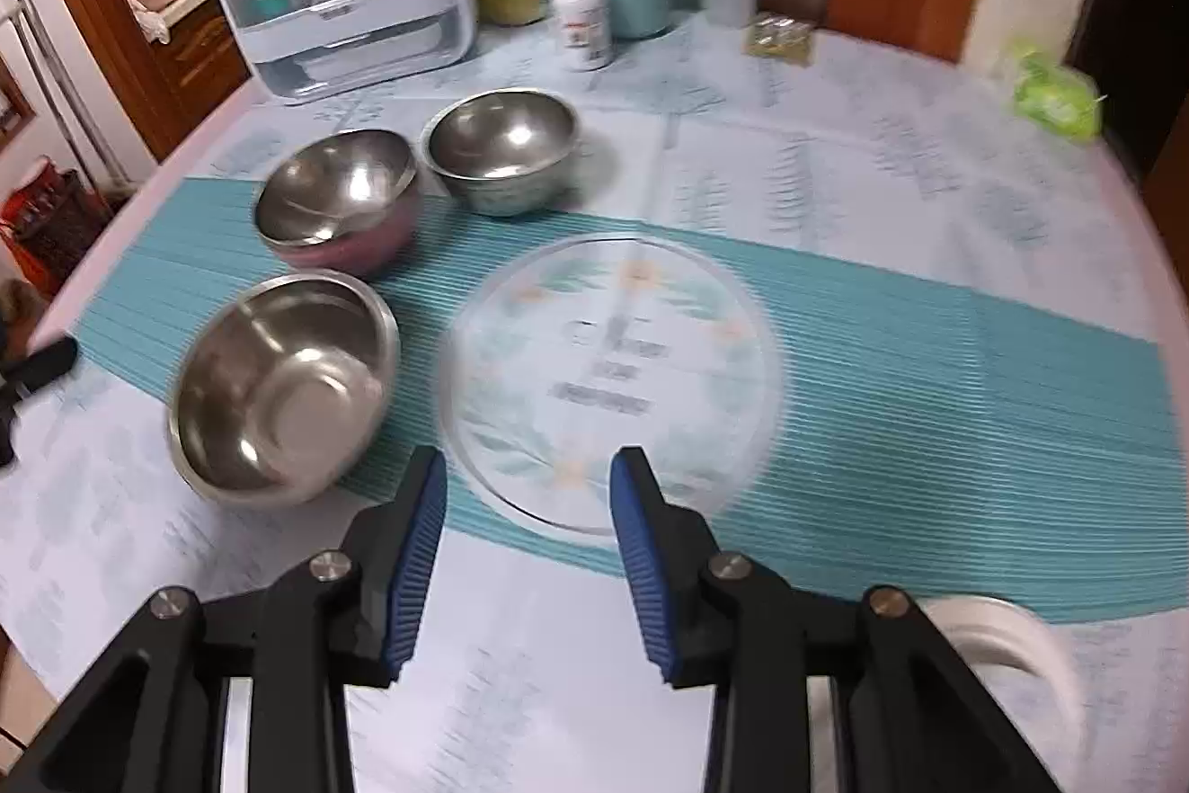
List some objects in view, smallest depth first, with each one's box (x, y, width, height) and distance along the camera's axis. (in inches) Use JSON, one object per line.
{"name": "round floral placemat", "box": [438, 234, 347, 312], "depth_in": 12.6}
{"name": "stainless steel bowl", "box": [169, 271, 229, 235], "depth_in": 12.9}
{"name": "stainless steel bowl", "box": [254, 129, 162, 122], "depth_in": 14.9}
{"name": "stainless steel bowl", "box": [421, 88, 159, 129], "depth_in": 15.5}

